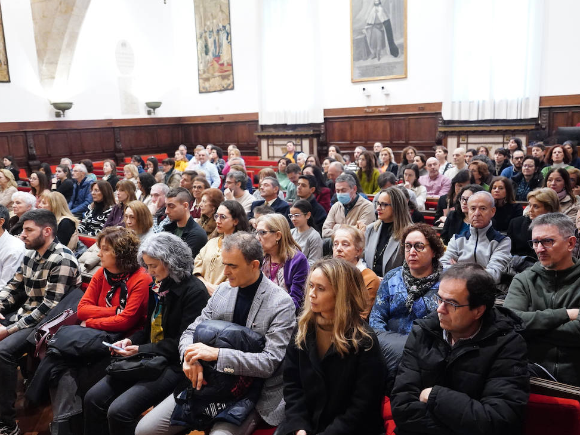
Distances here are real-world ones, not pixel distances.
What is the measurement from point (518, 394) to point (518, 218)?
236 cm

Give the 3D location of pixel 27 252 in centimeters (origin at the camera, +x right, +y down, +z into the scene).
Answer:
(-179, 24, 344)

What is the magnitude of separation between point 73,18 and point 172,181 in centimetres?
793

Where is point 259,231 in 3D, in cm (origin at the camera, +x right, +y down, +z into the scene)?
(-18, 8, 307)

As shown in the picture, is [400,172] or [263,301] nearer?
[263,301]

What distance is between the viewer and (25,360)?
137 inches

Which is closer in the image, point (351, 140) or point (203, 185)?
point (203, 185)

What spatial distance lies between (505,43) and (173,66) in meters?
9.14

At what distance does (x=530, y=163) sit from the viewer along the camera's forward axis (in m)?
5.97

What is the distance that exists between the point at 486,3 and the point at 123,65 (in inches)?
370

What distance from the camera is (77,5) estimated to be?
1220 cm

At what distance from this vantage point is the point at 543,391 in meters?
1.79

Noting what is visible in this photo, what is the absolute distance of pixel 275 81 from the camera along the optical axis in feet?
42.0

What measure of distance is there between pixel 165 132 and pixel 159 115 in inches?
21.1

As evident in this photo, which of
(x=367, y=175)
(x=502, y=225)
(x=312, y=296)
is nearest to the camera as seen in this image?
(x=312, y=296)

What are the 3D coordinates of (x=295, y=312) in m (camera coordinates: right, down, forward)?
(0.02, 0.46, 2.44)

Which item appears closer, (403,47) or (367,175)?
(367,175)

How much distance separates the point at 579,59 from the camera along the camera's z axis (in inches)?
351

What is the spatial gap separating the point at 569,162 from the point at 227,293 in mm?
5728

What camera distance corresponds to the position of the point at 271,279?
313 centimetres

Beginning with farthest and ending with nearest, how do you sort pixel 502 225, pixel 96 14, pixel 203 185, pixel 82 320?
pixel 96 14 > pixel 203 185 > pixel 502 225 > pixel 82 320

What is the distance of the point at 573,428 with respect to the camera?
5.52ft

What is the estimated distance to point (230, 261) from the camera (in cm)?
236
